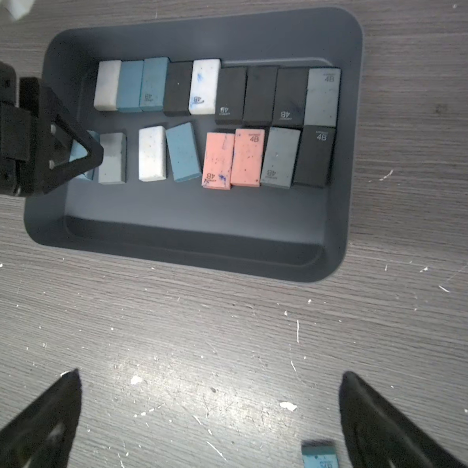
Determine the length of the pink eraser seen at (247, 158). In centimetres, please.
4.6 centimetres

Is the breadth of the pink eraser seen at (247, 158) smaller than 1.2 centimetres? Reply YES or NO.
NO

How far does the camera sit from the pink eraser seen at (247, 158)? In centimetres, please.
22.6 centimetres

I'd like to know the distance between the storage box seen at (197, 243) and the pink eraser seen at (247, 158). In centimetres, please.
8.3 centimetres

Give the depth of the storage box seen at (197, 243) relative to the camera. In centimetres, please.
24.3 centimetres

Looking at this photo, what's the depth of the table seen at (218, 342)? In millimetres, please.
234 millimetres

